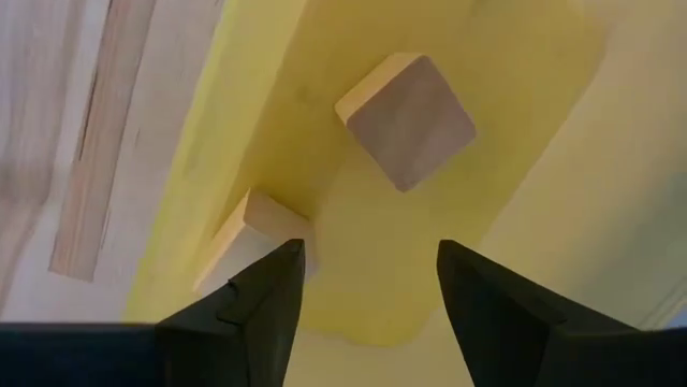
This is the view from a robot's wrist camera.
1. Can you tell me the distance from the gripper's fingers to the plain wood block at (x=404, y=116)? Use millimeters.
The fingertips are 44 mm from the plain wood block at (x=404, y=116).
